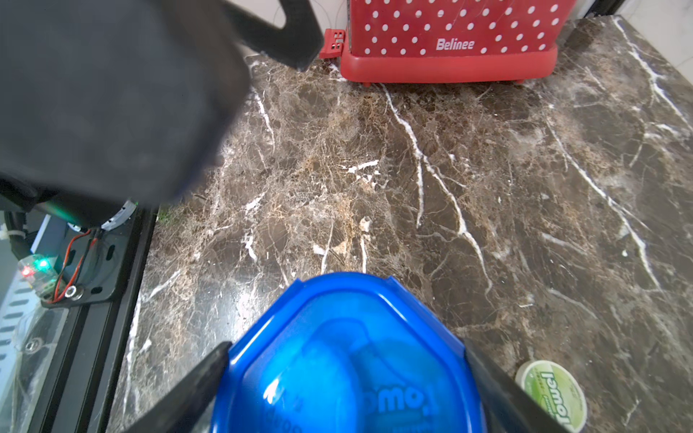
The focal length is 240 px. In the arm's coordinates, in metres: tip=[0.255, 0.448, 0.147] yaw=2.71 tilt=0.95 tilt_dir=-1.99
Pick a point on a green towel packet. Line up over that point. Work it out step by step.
Green towel packet: at (549, 394)
Where the gripper would land: (346, 353)
Offset right in the picture ≈ 0.157 m
Offset up in the picture ≈ -0.025 m
Picture right, in the arm's axes = (cos(yaw), sin(yaw)) = (cos(2.71), sin(2.71)) = (-0.908, 0.418)
Picture up, in the arm's axes = (-sin(yaw), cos(yaw)) = (-0.418, -0.908)
Move = offset right × picture right + offset up × picture up = 0.157 × (-0.908, 0.418) + (-0.025) × (-0.418, -0.908) = (-0.132, 0.088) m
Target = tip + move = (0.255, 0.448) + (-0.132, 0.088) = (0.123, 0.536) m
Length of the move = √((-0.132)² + 0.088²) = 0.159 m
Already lined up (within 0.02 m)? 0.159 ≥ 0.02, so no
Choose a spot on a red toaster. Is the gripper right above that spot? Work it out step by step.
Red toaster: at (449, 44)
Where the gripper would land: (346, 353)
Offset right in the picture ≈ 0.119 m
Offset up in the picture ≈ 0.304 m
Picture right, in the arm's axes = (cos(yaw), sin(yaw)) = (cos(2.71), sin(2.71)) = (-0.908, 0.418)
Picture up, in the arm's axes = (-sin(yaw), cos(yaw)) = (-0.418, -0.908)
Move = offset right × picture right + offset up × picture up = 0.119 × (-0.908, 0.418) + 0.304 × (-0.418, -0.908) = (-0.235, -0.226) m
Target = tip + move = (0.255, 0.448) + (-0.235, -0.226) = (0.020, 0.222) m
Length of the move = √((-0.235)² + (-0.226)²) = 0.326 m
Lined up (within 0.02 m)? 0.326 ≥ 0.02, so no
